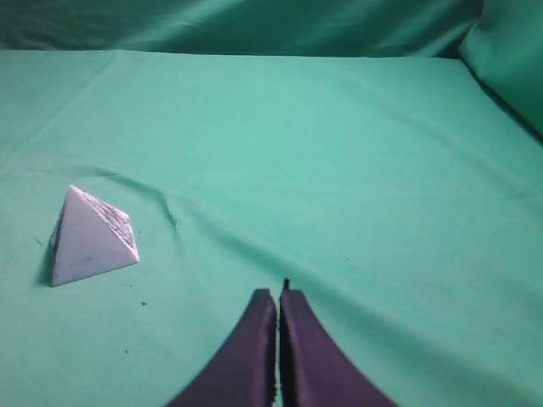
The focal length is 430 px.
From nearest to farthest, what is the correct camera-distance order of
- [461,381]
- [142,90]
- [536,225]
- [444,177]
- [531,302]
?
1. [461,381]
2. [531,302]
3. [536,225]
4. [444,177]
5. [142,90]

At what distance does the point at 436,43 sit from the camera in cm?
66.7

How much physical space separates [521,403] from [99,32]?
2.431ft

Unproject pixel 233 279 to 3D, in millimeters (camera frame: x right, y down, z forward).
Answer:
(-26, 53, 305)

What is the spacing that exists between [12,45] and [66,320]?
65.1 cm

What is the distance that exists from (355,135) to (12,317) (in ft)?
1.129

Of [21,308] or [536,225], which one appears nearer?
[21,308]

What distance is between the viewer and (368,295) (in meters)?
0.293

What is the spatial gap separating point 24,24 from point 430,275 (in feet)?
2.445

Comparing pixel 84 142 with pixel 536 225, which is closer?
pixel 536 225

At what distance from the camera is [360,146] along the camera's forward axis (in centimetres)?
44.8

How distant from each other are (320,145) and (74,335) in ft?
0.935

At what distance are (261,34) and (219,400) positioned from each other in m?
0.686

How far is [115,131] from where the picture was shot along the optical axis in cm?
48.4

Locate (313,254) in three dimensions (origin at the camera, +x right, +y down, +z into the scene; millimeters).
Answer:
(31, 38, 324)

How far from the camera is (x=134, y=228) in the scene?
34.9 centimetres

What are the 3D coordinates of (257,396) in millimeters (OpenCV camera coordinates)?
(-2, 30, 70)

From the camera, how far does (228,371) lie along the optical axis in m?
0.078

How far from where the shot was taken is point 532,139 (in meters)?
0.453

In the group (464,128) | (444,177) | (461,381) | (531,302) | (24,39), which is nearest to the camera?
(461,381)

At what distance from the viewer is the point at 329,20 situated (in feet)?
2.179

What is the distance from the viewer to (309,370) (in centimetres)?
7.8

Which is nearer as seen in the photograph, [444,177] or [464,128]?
[444,177]
